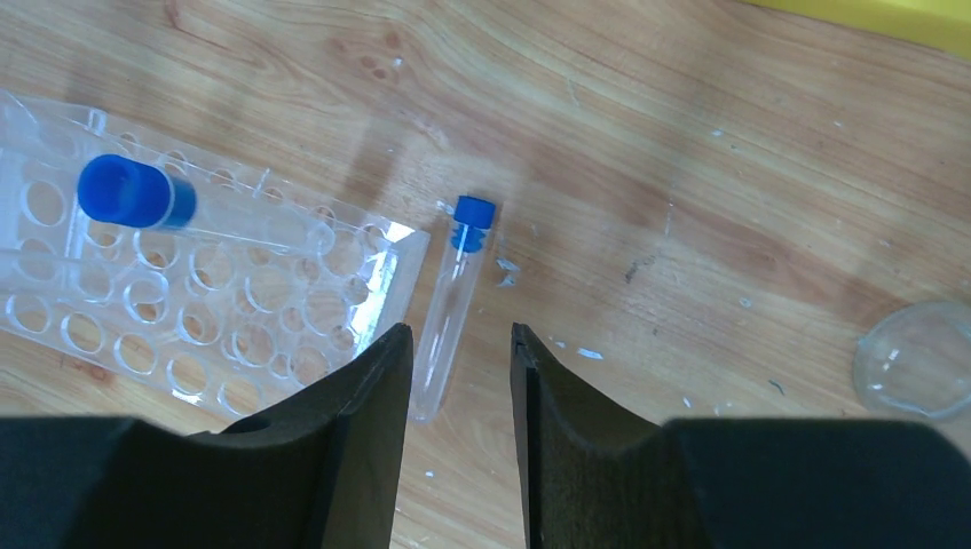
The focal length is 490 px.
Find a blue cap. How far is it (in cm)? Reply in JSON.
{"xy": [129, 195], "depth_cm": 9.0}
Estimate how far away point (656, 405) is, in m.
0.174
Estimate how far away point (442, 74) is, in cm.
16.0
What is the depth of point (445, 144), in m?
0.165
